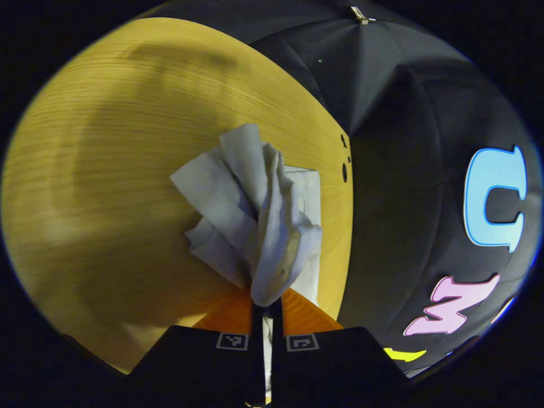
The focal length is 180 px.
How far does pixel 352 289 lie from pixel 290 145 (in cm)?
59.6

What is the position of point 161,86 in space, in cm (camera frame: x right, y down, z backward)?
(-6.6, -8.1, -7.1)

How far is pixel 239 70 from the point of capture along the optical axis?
0.12 meters

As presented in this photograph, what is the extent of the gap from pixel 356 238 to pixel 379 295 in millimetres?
242

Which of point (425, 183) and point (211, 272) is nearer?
point (211, 272)

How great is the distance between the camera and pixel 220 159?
0.345ft

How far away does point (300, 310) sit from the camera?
0.09m

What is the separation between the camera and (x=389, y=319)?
0.40m

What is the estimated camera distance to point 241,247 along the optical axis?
0.11 m

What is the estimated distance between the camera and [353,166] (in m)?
0.53

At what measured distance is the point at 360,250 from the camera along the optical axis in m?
0.52

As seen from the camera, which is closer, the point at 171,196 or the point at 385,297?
the point at 171,196

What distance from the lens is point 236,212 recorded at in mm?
110

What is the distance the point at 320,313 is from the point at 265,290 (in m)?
0.04

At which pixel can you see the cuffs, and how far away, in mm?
(254, 209), 116 mm

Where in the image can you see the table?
[106,170]

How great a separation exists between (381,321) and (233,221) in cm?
68.9

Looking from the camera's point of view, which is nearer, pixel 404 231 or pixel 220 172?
pixel 220 172

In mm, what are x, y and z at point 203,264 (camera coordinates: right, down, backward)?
(-46, 47, -110)
